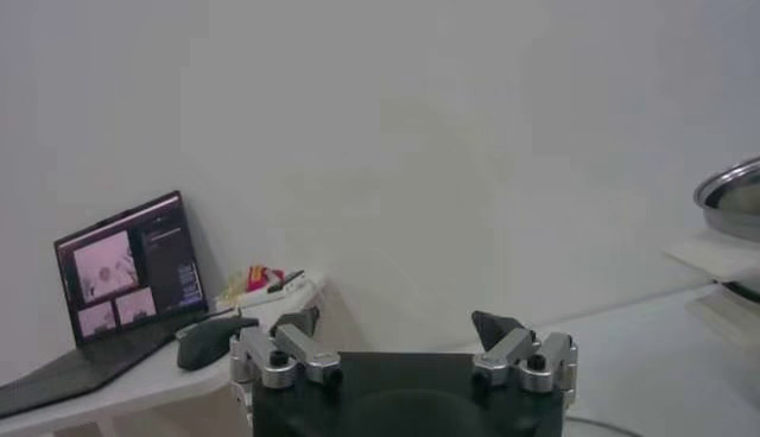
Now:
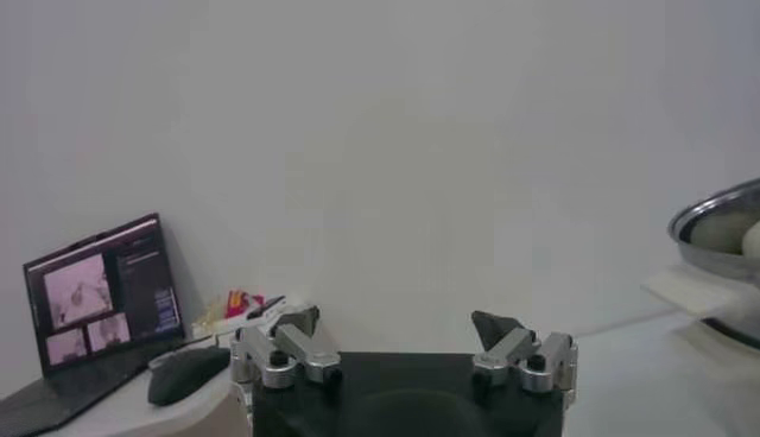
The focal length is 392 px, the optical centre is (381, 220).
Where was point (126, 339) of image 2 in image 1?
[152, 312]
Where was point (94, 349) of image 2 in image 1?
[122, 322]
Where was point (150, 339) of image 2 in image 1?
[174, 312]
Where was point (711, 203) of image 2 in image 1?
[741, 170]
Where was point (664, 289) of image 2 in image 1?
[688, 255]
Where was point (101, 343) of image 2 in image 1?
[129, 316]
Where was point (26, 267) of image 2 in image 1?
[57, 244]
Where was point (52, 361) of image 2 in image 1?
[84, 333]
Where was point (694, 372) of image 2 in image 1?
[715, 344]
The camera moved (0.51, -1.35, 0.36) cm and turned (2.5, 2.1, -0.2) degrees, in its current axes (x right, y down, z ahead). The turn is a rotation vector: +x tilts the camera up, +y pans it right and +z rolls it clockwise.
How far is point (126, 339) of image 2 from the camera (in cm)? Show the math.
Match in image 1: (152, 312)
Lens distortion: small
Corrected for the turn = (152, 312) rotated by (-2.5, -2.1, 0.2) degrees = (129, 332)
Parallax in y = 332 - 339 = -7 px, too small to triangulate
Depth ~ 77.8 cm
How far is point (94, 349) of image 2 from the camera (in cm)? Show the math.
Match in image 1: (122, 322)
Lens distortion: small
Corrected for the turn = (122, 322) rotated by (-2.5, -2.1, 0.2) degrees = (97, 342)
Parallax in y = 342 - 349 = -7 px, too small to triangulate
Depth ~ 79.6 cm
